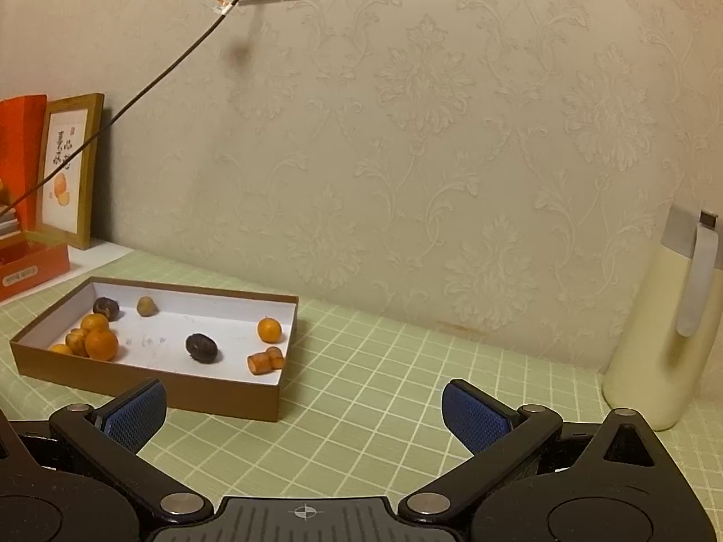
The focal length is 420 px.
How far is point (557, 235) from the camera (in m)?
0.505
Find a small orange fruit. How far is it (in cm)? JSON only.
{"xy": [91, 323], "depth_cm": 50.1}
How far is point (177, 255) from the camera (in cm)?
83.8
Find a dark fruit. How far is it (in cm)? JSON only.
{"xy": [204, 350], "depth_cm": 49.3}
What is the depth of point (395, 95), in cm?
55.3
